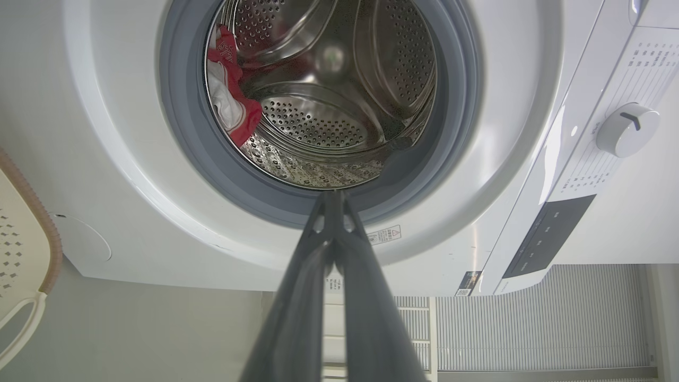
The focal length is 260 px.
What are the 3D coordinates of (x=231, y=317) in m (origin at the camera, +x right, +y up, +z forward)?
(-0.471, -0.588, 1.160)

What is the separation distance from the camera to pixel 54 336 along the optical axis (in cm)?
44.3

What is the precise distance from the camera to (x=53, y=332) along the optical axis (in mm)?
441

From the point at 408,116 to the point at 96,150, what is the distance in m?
0.608

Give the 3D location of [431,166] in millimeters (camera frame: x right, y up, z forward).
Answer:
(114, 23, 321)

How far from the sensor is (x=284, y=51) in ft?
1.998

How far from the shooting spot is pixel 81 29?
24.7cm

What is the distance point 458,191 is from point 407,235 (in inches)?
3.82

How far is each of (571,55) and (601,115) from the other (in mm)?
85

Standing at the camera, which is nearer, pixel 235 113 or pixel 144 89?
pixel 144 89

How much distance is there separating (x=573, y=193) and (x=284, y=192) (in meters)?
0.394

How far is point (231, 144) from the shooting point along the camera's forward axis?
0.411 meters

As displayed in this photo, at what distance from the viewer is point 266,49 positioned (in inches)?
24.06

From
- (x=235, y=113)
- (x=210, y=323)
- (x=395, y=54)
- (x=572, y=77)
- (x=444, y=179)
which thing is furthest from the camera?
(x=210, y=323)

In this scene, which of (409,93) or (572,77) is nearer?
(572,77)

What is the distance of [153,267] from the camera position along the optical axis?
0.437m

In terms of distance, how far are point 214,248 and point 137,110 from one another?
0.693 ft

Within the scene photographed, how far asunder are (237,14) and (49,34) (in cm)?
41.9

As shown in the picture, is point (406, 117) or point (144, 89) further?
point (406, 117)

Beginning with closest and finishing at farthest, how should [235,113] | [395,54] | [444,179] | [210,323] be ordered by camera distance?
1. [444,179]
2. [235,113]
3. [395,54]
4. [210,323]

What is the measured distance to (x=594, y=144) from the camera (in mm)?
288

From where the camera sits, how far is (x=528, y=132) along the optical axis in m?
0.281

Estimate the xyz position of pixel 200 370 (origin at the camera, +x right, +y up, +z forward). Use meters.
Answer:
(-0.488, -0.659, 0.918)
